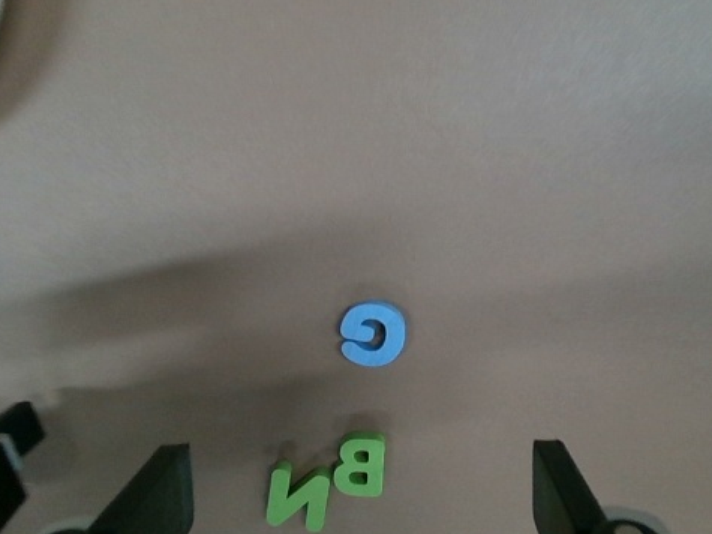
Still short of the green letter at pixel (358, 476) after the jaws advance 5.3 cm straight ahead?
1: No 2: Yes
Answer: 2: Yes
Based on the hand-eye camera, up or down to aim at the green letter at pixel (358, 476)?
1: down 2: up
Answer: 1: down
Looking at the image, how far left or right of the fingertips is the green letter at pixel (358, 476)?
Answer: 0.9 cm left
